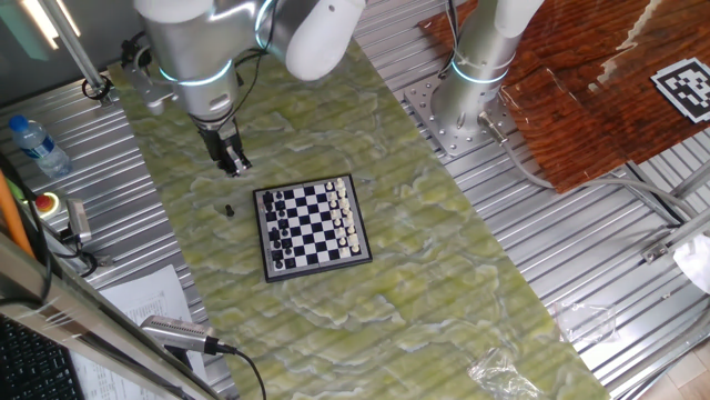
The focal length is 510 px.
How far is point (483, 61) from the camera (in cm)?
103.1
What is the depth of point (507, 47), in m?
1.000
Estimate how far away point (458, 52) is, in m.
1.063
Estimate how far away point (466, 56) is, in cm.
104.4
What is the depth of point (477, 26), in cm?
97.8
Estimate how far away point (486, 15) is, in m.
0.944
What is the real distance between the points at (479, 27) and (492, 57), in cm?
7.1
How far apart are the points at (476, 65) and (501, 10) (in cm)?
15.6
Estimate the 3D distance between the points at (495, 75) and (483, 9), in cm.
16.4
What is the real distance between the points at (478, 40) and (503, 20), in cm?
7.7
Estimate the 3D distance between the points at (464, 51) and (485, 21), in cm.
9.4
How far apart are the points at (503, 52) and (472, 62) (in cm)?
6.5
